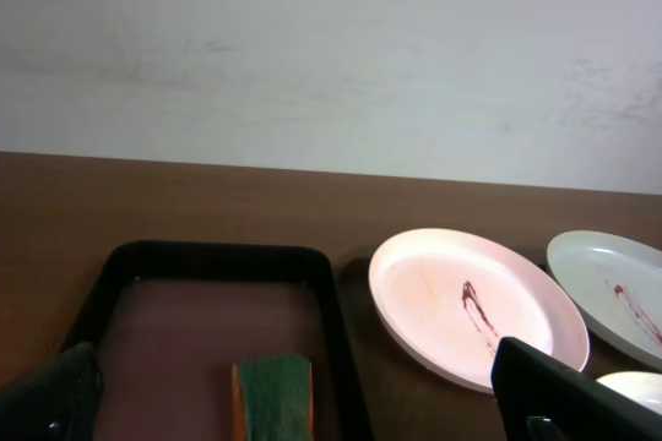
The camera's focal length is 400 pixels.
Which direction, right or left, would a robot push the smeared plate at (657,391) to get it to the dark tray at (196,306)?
left

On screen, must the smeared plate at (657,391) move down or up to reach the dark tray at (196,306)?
up

